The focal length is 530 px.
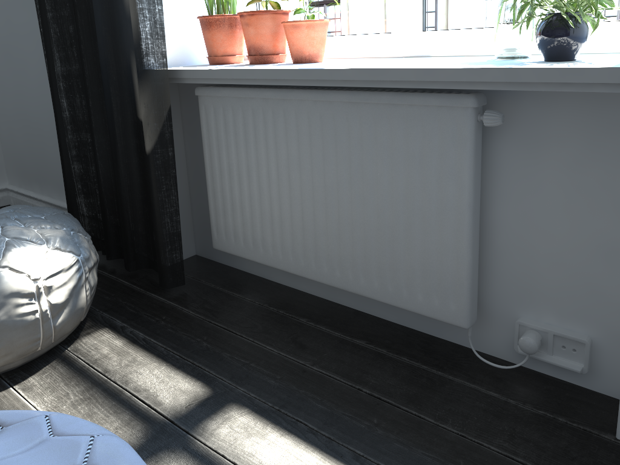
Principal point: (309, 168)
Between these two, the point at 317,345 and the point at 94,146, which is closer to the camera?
the point at 317,345

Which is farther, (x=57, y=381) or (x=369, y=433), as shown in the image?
(x=57, y=381)

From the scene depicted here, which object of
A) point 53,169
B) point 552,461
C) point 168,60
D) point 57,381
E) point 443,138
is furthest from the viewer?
point 53,169

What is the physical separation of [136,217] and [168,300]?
34 centimetres

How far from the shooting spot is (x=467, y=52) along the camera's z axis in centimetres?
167

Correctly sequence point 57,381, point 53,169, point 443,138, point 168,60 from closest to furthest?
point 443,138, point 57,381, point 168,60, point 53,169

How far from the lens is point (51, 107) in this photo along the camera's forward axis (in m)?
2.52

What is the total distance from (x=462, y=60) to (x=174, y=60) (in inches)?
43.2

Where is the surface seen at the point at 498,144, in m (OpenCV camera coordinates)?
(0.46, -0.06, 1.29)

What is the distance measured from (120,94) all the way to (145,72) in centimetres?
21

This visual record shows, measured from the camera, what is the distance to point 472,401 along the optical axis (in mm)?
1251

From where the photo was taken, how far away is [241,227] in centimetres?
184

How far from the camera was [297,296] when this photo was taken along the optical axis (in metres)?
1.81

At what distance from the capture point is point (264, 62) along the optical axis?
1.83 metres

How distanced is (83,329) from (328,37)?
130 centimetres

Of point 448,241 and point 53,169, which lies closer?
point 448,241

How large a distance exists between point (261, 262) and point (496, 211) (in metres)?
0.82

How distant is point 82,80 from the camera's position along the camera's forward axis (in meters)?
2.00

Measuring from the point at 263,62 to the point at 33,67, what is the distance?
1373 mm

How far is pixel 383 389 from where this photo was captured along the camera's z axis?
4.30ft

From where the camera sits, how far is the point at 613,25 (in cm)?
139

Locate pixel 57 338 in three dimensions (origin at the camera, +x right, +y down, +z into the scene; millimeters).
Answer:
(-721, 482, 1520)

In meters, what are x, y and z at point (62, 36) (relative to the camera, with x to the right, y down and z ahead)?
(-0.93, -0.50, 2.01)
